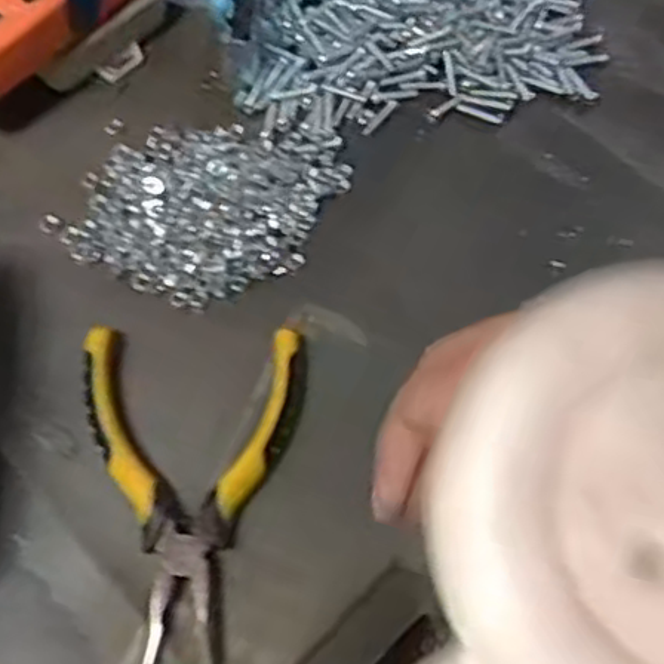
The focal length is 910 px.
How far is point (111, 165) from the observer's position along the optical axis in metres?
0.44

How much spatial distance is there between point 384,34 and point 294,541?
0.825 ft

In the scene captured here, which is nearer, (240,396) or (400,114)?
(240,396)

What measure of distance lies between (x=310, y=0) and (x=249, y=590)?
0.29 m

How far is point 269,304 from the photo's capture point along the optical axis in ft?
1.38

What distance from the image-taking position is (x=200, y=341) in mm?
414

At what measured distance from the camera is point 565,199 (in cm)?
45.1

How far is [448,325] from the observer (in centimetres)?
41.4

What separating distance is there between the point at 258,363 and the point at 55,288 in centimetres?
10.1

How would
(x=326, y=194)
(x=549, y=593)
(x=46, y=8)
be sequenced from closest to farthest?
(x=549, y=593), (x=46, y=8), (x=326, y=194)

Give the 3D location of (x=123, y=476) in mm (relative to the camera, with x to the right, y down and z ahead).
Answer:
(-87, 60, 380)

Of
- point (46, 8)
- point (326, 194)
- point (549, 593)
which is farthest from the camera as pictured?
point (326, 194)

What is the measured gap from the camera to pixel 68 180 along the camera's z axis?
43.3 centimetres

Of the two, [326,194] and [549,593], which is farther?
[326,194]

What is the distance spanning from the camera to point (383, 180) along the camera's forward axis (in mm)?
446

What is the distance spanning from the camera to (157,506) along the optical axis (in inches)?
14.80

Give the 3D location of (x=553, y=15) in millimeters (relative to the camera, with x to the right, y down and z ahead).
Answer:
(116, -166, 477)

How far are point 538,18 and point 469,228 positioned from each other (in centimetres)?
12.5

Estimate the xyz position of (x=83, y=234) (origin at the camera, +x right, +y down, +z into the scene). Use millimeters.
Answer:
(-117, -46, 423)

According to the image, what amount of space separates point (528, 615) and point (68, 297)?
32.4cm

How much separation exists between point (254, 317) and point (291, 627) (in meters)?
0.13

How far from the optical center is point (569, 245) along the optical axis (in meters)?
0.44

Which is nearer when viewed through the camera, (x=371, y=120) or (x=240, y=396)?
(x=240, y=396)
